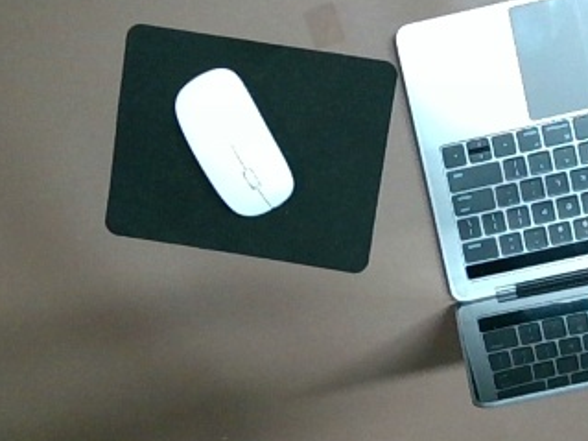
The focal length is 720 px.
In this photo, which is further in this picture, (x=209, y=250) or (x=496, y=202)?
(x=209, y=250)

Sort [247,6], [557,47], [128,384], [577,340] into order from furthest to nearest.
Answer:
[128,384], [247,6], [557,47], [577,340]

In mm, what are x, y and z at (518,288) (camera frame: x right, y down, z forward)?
(170, 52, 525)

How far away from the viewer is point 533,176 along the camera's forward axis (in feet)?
1.68

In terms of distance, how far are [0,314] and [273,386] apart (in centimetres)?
22.5

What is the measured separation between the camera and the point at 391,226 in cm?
54.0

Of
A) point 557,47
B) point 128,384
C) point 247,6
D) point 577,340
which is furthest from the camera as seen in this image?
point 128,384

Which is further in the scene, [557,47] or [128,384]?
[128,384]

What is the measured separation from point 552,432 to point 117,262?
36.6 centimetres

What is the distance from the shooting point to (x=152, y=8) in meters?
0.55

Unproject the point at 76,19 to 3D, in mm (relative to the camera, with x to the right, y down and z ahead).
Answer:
(-162, -152, 559)

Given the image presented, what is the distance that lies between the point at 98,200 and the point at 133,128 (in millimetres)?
63

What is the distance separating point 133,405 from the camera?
23.31 inches

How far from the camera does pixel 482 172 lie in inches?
20.37

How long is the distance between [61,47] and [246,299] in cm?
23.7

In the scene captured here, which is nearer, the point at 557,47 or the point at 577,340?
the point at 577,340

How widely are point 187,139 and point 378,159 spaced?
0.463 ft

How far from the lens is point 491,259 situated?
20.68 inches

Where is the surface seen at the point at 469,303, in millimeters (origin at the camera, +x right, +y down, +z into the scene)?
(134, 63, 535)

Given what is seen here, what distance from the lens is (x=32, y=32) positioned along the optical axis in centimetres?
56.6

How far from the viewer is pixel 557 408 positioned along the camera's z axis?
1.758ft

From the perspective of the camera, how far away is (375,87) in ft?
1.73

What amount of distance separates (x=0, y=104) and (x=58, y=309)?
165 millimetres
